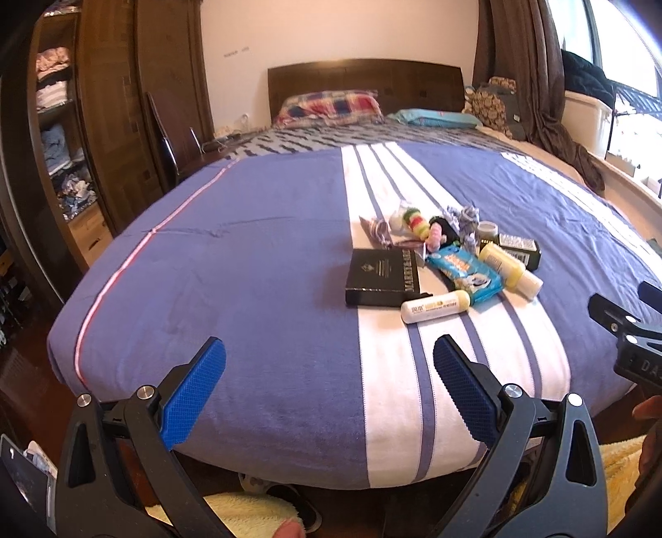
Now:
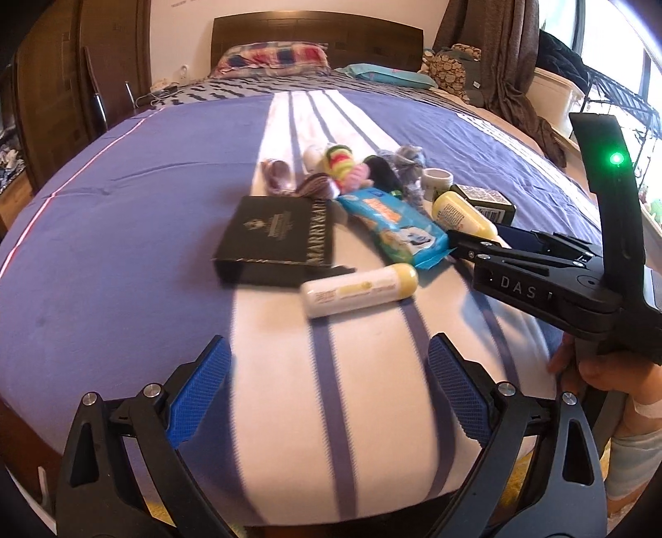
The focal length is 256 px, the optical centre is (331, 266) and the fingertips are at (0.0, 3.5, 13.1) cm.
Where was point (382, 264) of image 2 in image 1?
[448, 290]
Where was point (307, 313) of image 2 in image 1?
[405, 321]
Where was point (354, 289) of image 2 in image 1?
[433, 305]
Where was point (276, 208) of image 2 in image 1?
[380, 257]
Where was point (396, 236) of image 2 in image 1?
[463, 281]
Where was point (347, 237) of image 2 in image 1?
[425, 275]
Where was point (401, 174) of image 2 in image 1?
[461, 228]
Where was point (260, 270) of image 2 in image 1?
[373, 296]
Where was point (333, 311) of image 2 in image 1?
[421, 319]
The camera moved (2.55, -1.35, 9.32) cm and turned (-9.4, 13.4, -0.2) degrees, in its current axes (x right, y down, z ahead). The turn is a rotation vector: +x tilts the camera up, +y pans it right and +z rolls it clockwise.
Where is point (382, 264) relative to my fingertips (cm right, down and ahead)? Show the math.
Match in image 1: (448, 290)
Lens distortion: too large to triangulate
Depth by eye ≈ 16.8 cm
Right of the camera = (x − centre x) × depth / focal length = (382 − 331) × 16.8 / 256 = 3.3 cm
Down from the camera = (y − centre y) × depth / focal length = (264 − 266) × 16.8 / 256 = -0.1 cm
From the fingertips = (right, down, depth) − fingertips = (3.3, -0.1, 16.8) − (0.0, 3.5, 13.1) = (3.3, -3.6, 3.7) cm
If I closed now, would that point be between the fingertips? no
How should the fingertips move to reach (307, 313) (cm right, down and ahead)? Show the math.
Match in image 1: (405, 321)
Lens distortion: too large to triangulate
Depth by eye ≈ 13.0 cm
Right of the camera = (x − centre x) × depth / focal length = (307 − 331) × 13.0 / 256 = -1.2 cm
Down from the camera = (y − centre y) × depth / focal length = (313 − 266) × 13.0 / 256 = 2.4 cm
From the fingertips = (right, down, depth) − fingertips = (-1.2, 2.4, 13.0) − (0.0, 3.5, 13.1) = (-1.2, -1.1, -0.1) cm
If I closed now, would that point be between the fingertips? maybe
